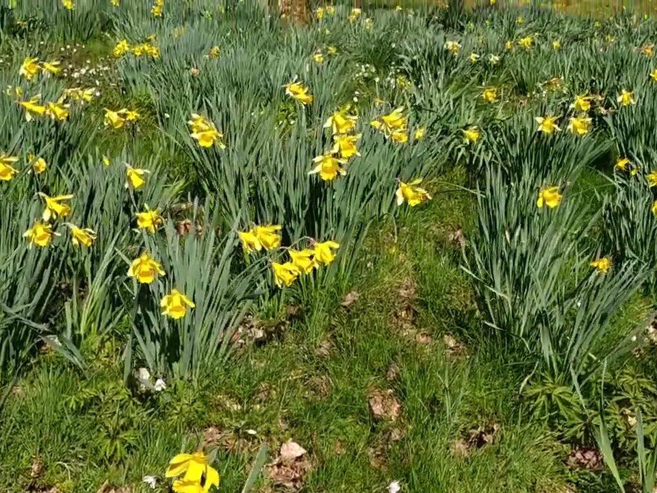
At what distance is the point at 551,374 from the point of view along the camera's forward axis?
2015mm

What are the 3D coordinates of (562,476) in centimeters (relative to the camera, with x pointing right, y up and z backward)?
(66, -65, -186)

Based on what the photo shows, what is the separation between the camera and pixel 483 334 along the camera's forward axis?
2.29 meters

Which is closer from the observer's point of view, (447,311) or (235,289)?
(235,289)

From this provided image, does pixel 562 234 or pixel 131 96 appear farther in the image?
pixel 131 96

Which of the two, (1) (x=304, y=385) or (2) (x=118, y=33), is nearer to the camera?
(1) (x=304, y=385)

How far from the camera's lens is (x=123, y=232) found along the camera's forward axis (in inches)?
93.3

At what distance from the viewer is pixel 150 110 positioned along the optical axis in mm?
4395

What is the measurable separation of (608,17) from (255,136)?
8333 millimetres

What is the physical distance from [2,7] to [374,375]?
17.2 ft

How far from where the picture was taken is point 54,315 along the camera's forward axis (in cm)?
228

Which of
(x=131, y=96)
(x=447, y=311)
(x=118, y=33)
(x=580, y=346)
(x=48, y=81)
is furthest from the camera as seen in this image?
(x=118, y=33)

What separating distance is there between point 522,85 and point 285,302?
3.69 meters

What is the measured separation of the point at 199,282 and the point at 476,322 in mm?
1007

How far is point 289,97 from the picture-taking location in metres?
4.42

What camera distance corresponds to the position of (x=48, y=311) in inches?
86.9

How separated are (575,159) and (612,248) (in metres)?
0.65

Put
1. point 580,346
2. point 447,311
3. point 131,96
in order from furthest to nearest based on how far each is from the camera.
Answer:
point 131,96, point 447,311, point 580,346

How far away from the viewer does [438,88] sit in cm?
431

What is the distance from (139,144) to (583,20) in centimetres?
763

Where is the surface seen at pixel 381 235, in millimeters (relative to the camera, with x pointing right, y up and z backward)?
(235, 47, -2944)

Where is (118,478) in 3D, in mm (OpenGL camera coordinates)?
(-550, -608, -1778)

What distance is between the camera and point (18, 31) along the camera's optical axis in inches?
230
